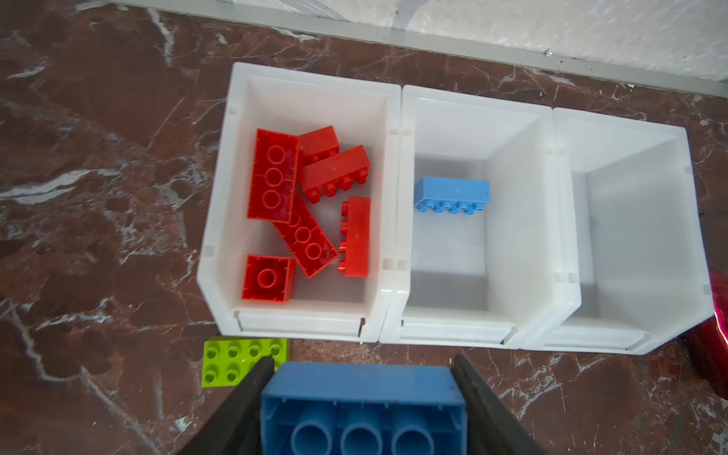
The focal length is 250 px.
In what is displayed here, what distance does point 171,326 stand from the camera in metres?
0.218

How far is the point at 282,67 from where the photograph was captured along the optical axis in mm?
268

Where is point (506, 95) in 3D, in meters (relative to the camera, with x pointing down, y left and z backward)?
(-0.140, -0.164, -0.291)

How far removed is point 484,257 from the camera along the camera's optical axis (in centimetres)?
25.4

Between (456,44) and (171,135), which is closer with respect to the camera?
(171,135)

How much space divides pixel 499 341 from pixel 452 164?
160mm

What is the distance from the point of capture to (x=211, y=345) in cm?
20.3

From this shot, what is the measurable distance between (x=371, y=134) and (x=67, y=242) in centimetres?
27.8

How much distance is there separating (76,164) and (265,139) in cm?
19.1

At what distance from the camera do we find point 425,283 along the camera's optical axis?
24.3 centimetres

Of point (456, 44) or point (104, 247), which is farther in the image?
point (456, 44)

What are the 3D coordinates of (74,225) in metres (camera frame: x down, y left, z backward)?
(-0.001, 0.252, -0.223)

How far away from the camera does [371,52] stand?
28.1cm

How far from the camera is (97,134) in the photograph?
0.778 ft

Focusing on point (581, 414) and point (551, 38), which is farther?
point (551, 38)

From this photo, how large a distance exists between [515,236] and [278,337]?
211 mm

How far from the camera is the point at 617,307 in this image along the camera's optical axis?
9.58 inches

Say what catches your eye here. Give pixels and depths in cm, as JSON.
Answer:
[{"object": "containers", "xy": [307, 327], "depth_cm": 19.4}, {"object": "blue lego", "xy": [362, 410], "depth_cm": 7.8}]
